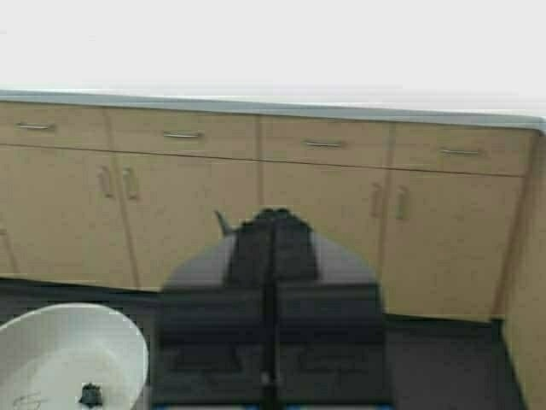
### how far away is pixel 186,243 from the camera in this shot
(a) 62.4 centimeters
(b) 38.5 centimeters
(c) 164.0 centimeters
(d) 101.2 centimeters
c

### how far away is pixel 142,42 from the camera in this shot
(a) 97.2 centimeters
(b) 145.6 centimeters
b

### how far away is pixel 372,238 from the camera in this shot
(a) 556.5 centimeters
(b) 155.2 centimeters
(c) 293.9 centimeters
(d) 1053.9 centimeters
b

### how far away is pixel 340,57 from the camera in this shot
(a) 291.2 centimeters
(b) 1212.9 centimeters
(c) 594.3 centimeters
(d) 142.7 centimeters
d

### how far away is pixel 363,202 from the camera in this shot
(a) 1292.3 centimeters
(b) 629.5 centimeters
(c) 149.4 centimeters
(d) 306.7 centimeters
c

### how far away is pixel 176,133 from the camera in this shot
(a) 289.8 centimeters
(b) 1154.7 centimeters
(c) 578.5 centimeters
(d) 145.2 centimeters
d

